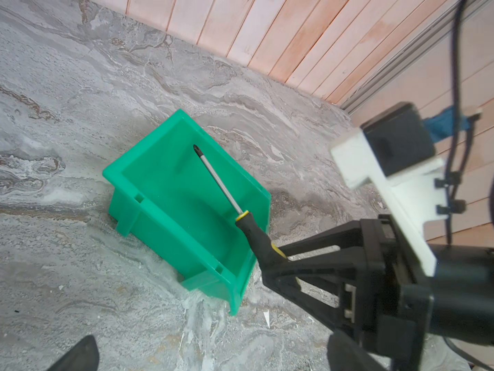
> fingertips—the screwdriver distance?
Close to 4.1 in.
